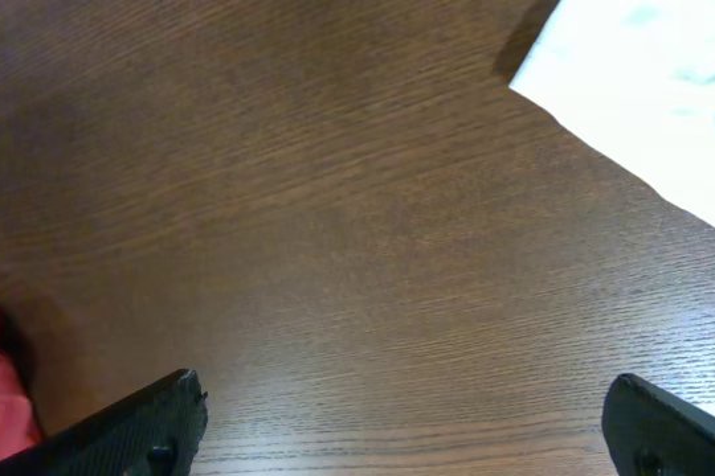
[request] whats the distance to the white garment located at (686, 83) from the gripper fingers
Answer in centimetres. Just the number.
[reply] 16.8
